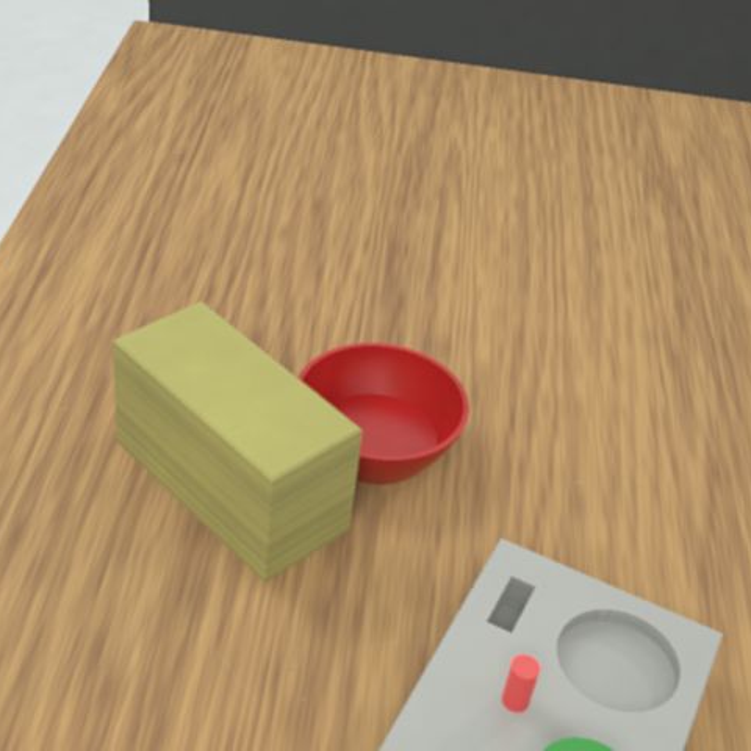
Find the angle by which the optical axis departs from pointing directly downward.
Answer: 50°
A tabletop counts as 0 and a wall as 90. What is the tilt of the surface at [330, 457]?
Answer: 89°
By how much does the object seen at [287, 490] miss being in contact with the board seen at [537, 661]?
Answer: 4.8 centimetres
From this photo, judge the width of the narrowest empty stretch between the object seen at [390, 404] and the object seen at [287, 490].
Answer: 0.5 centimetres
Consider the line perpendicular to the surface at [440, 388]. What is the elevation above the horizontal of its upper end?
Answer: 21°
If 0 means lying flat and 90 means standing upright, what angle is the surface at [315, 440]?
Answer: 0°
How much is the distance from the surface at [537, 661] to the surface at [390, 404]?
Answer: 14.0 centimetres
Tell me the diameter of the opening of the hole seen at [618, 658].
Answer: 3.6 centimetres
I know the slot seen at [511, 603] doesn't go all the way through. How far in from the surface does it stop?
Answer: 1.3 centimetres
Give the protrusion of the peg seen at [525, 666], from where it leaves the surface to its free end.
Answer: 1.6 centimetres
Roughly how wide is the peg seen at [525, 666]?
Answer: 0.8 centimetres
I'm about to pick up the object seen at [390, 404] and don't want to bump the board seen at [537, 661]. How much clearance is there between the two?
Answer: 3.9 centimetres
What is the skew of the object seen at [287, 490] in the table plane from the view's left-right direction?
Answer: 46°
